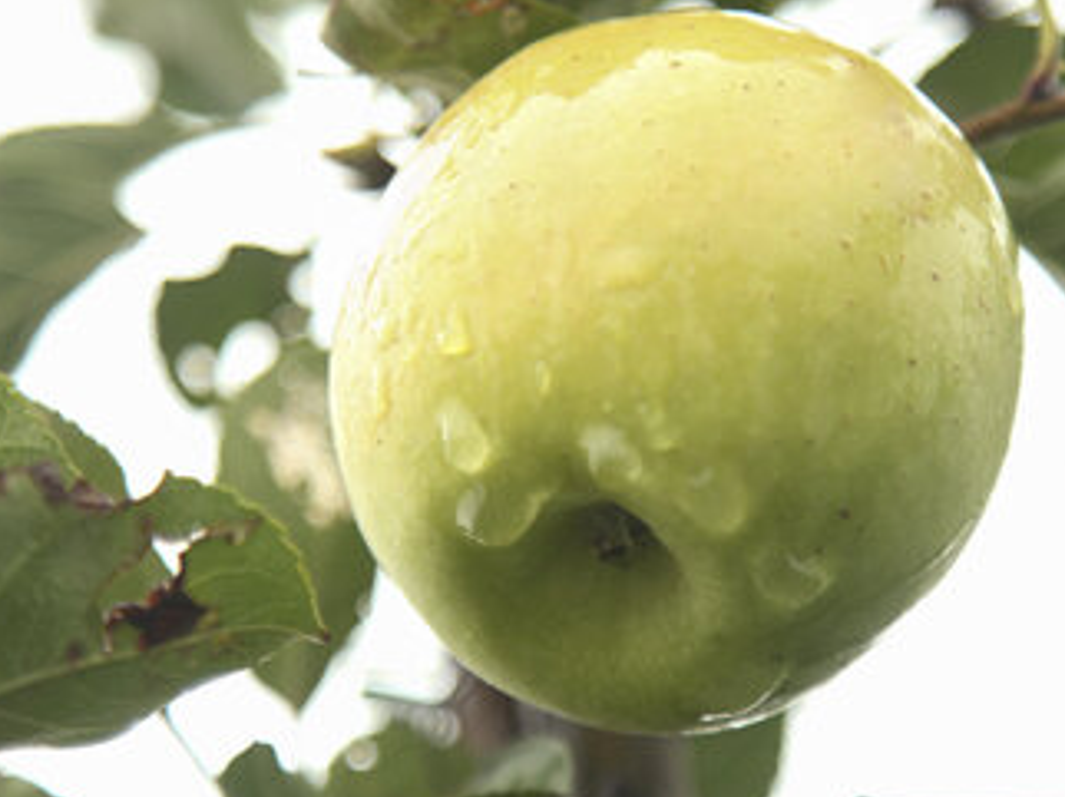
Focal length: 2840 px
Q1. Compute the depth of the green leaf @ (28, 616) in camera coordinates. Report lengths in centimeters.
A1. 30.3 centimeters

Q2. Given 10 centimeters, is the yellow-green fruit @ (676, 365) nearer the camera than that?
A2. no

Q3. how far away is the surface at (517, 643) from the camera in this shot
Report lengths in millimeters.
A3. 316 millimeters

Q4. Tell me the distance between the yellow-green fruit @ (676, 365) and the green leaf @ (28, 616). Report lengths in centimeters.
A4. 7.5 centimeters

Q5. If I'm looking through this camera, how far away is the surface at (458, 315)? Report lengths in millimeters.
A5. 298 millimeters

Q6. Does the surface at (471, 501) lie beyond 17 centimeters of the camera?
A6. yes

